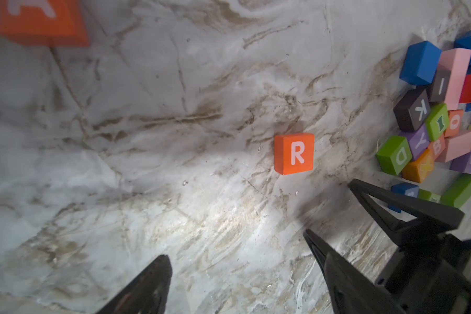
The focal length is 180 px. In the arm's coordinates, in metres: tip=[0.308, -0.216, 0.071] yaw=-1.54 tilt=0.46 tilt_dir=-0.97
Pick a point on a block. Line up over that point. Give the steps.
Block: at (40, 21)
Spot straight below the gripper: (222, 212)
Gap right in the image ≈ -0.082 m
Gap up in the image ≈ 0.112 m
Image right, in the arm's axes = (cos(yaw), sin(yaw)) = (cos(-1.54), sin(-1.54)) = (0.031, -1.000)
Image up, in the arm's axes = (-sin(yaw), cos(yaw)) = (1.000, 0.031)
Move = gap right × image right + gap up × image up = -0.082 × (0.031, -1.000) + 0.112 × (1.000, 0.031) = (0.109, 0.085) m
Target = tip + move = (0.308, -0.216) + (0.109, 0.085) = (0.417, -0.131) m
Length of the move = √(0.109² + 0.085²) = 0.138 m
Lined up before moving (within 0.02 m)? 0.138 ≥ 0.02, so no
